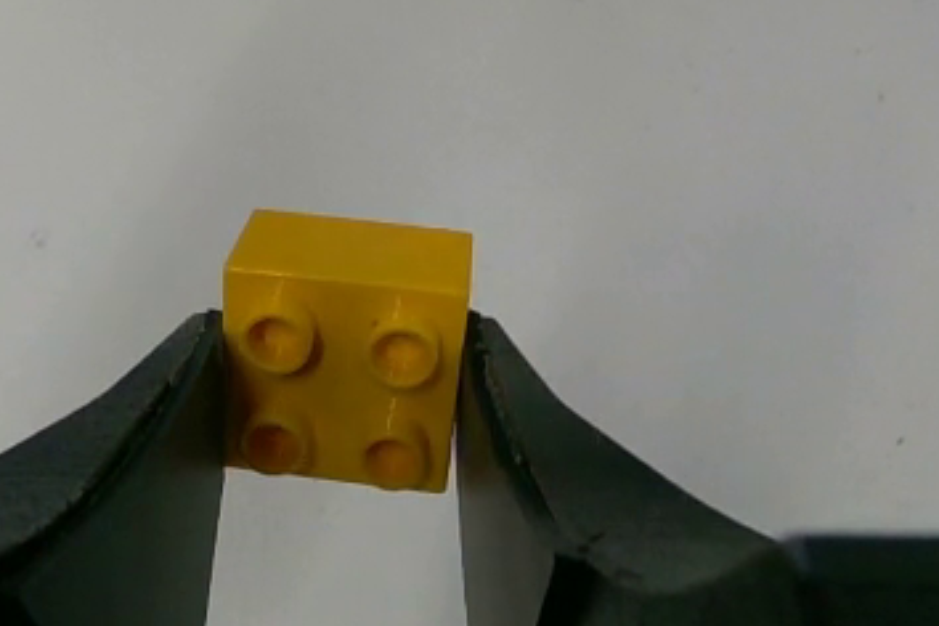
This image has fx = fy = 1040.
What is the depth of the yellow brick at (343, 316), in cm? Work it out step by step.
Real span ≈ 3.5 cm
Opposite edges: (326, 478), (353, 222)
Span in the image = √((353 − 326)² + (478 − 222)²) = 257 px
Distance = focal length × real span ÷ span in the image = 1040 × 3.5 ÷ 257 = 14.2 cm
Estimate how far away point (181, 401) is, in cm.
11.1
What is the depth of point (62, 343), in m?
0.431
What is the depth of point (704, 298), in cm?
43.4
